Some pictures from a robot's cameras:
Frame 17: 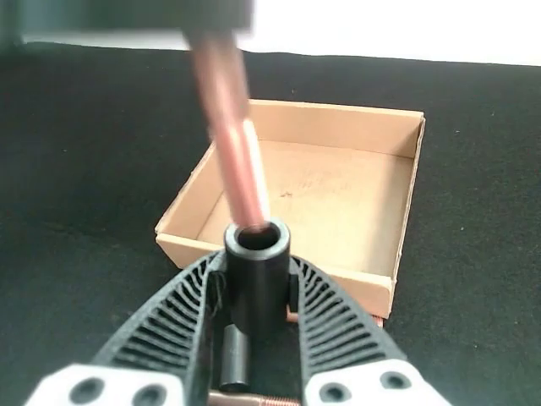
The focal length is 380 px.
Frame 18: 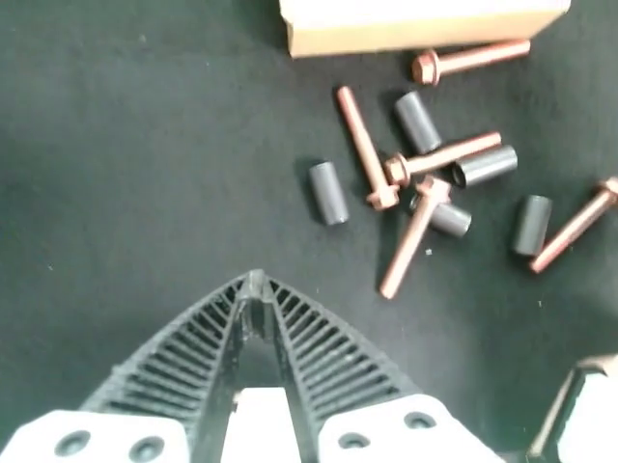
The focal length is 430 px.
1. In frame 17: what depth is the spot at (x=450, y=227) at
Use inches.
10.8 inches.
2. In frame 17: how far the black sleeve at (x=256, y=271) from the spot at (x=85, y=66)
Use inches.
21.4 inches.
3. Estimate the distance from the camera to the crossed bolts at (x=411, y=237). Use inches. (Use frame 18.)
9.5 inches.
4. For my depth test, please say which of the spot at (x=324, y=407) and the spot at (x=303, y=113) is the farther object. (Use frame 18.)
The spot at (x=303, y=113).
